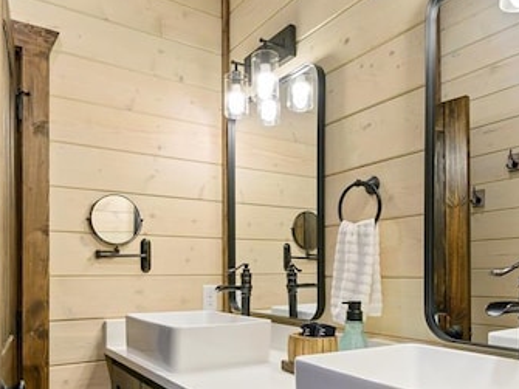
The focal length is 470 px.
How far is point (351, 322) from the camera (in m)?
1.311
